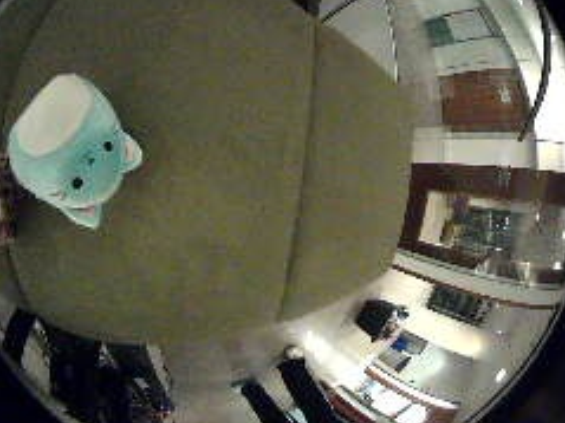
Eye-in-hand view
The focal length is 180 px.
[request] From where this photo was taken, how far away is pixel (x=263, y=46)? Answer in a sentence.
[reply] From where the picture was taken, pixel (x=263, y=46) is about 0.7 feet away.
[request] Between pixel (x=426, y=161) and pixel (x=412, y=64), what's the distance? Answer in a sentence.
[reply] A straight line from pixel (x=426, y=161) to pixel (x=412, y=64) would be 3.6 feet long.
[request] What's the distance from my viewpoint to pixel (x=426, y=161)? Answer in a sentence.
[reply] From the lens, pixel (x=426, y=161) is about 4.3 feet away.
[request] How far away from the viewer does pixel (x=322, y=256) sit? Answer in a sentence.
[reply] From where the picture was taken, pixel (x=322, y=256) is about 1.3 feet away.
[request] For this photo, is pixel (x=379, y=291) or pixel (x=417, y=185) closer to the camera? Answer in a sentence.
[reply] From the camera's viewpoint, the closer of pixel (x=379, y=291) and pixel (x=417, y=185) is pixel (x=417, y=185).
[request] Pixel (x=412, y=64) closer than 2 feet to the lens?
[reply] no
